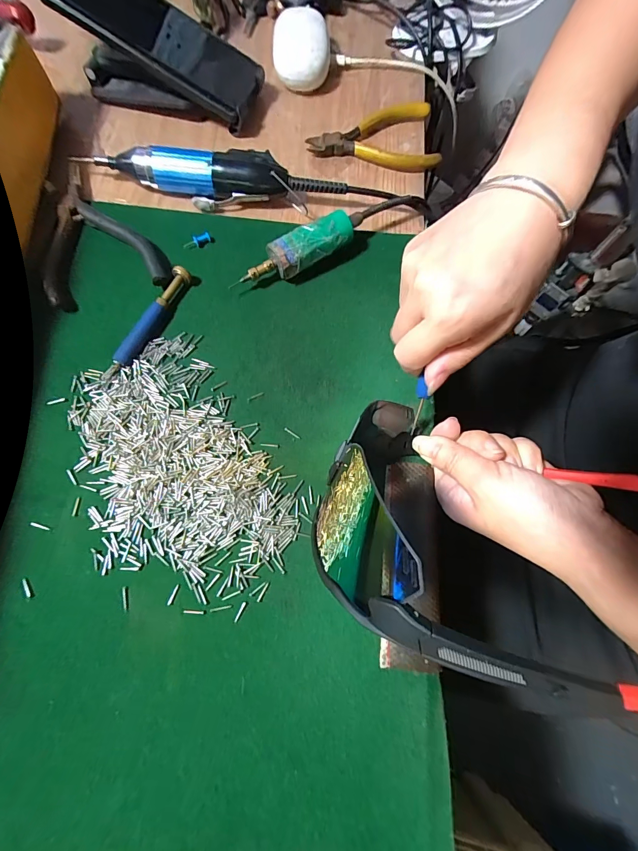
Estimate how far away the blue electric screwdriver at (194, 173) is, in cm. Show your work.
Opposite edges: (72, 161), (287, 172)
Real size across the view ≈ 18.0 cm
Apparent size = sqrt((287 - 72)^2 + (172 - 161)^2) = 215 px
Focal length ≈ 370 px
Distance = focal length * real size / apparent size = 370 * 18.0 / 215 = 31.0 cm
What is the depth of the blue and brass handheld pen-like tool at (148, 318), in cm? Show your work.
Opposite edges: (184, 268), (112, 370)
Real size across the view ≈ 9.2 cm
Apparent size = sqrt((184 - 112)^2 + (370 - 268)^2) = 125 px
Distance = focal length * real size / apparent size = 370 * 9.2 / 125 = 27.2 cm
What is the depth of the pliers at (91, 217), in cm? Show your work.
Opposite edges: (71, 160), (71, 312)
Real size across the view ≈ 12.3 cm
Apparent size = 312 - 160 = 152 px
Distance = focal length * real size / apparent size = 370 * 12.3 / 152 = 29.9 cm
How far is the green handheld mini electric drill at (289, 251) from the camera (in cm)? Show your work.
Opposite edges: (240, 283), (349, 215)
Real size across the view ≈ 9.9 cm
Apparent size = sqrt((349 - 240)^2 + (283 - 215)^2) = 128 px
Distance = focal length * real size / apparent size = 370 * 9.9 / 128 = 28.6 cm
